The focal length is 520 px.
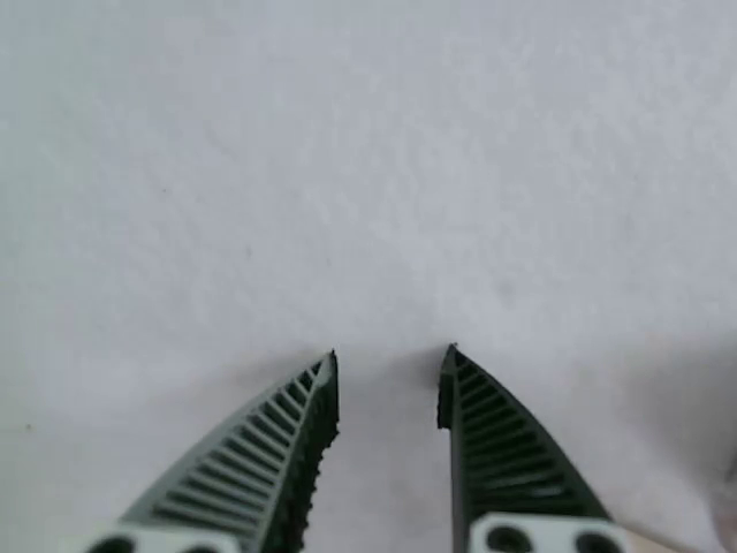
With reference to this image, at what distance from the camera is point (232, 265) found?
0.12 metres

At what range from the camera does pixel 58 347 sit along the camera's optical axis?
0.13 metres

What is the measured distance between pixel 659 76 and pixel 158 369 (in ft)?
0.45

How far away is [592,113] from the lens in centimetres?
12.0

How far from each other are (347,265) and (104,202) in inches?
2.32

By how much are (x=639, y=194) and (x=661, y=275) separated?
20 millimetres

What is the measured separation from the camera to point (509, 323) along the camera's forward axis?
0.13 m

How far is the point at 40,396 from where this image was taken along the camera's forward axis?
0.13 metres

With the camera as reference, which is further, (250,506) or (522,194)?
(522,194)

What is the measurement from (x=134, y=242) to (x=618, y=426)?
0.13m

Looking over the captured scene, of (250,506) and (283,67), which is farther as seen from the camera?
(283,67)

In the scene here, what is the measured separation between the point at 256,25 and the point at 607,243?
0.10 m

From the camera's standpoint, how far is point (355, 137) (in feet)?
0.40

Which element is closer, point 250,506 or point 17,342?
point 250,506

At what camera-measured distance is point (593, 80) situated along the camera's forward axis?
0.12 metres

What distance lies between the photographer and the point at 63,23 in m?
0.12

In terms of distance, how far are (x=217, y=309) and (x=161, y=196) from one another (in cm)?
3.0

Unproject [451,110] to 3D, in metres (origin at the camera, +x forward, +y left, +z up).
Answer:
(0.120, -0.019, 0.039)

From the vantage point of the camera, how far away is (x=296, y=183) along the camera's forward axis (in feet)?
0.40

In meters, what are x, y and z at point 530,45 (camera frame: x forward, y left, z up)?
(0.118, -0.036, 0.052)

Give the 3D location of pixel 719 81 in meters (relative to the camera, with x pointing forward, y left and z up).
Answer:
(0.119, -0.080, 0.045)
